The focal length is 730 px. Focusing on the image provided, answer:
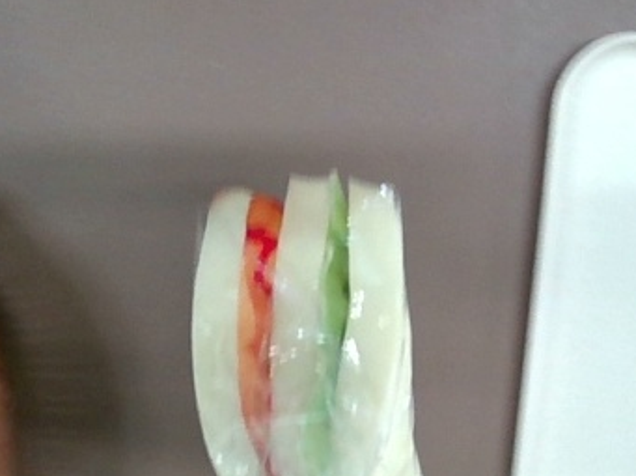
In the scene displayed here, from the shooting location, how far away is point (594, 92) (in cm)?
32.1

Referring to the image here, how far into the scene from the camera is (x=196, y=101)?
35.5cm

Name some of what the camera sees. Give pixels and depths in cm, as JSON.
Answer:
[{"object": "wrapped sandwich", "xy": [304, 394], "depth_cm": 14.0}]

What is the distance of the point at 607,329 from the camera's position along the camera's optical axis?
1.124 feet

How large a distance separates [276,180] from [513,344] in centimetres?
14.3

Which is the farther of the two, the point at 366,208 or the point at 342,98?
the point at 342,98

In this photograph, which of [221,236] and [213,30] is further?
[213,30]

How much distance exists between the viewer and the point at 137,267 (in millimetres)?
377

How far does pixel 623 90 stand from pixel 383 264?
22.0cm

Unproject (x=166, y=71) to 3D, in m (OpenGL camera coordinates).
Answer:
(-0.070, 0.078, -0.354)

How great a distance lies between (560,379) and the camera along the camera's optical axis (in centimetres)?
35.1

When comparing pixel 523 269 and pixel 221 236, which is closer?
pixel 221 236

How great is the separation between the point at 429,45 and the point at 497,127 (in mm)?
49

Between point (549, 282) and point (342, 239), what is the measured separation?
21.3 centimetres

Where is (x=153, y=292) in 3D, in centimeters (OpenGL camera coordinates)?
(-8.2, -2.8, -37.8)

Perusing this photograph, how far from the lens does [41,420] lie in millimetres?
403

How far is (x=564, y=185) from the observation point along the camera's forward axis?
0.332 m

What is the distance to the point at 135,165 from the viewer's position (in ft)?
1.202
